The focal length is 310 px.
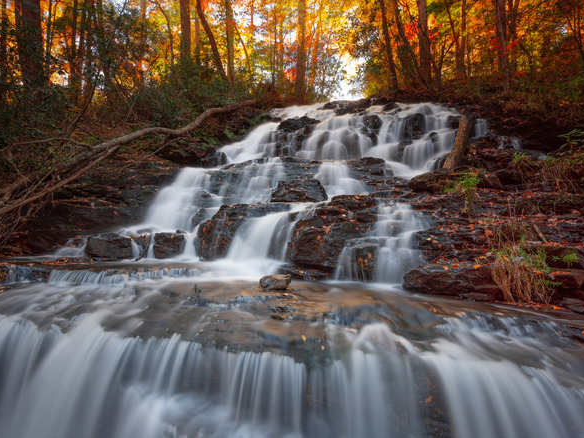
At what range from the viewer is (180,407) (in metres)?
2.51

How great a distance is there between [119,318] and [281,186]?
530 cm

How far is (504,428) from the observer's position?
7.58 ft

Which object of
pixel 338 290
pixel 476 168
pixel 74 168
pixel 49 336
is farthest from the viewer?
pixel 476 168

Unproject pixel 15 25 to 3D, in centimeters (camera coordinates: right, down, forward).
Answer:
(-541, -378, 593)

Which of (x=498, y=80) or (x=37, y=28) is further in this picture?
(x=498, y=80)

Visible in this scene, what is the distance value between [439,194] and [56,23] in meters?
11.6

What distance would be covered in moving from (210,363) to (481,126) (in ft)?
37.5

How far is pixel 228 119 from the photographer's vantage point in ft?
47.3

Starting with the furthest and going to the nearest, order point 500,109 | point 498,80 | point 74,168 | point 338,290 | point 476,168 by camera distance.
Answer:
point 498,80 > point 500,109 > point 476,168 > point 74,168 > point 338,290

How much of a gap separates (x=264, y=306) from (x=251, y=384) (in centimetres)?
112

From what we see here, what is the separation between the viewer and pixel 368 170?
976 cm

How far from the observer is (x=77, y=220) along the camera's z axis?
7.36 meters

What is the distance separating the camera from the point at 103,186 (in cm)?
849

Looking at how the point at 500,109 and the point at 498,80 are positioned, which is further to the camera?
the point at 498,80

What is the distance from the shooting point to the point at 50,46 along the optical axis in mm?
7515

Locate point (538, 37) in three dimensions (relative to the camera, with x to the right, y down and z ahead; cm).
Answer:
(987, -727, 1235)

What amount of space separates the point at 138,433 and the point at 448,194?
6493 mm

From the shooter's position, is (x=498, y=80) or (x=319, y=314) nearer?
(x=319, y=314)

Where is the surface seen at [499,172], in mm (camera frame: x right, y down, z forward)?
(4793, -1073, 7119)

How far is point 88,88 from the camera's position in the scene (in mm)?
7753

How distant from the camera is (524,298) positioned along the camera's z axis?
377cm

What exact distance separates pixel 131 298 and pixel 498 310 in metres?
4.53
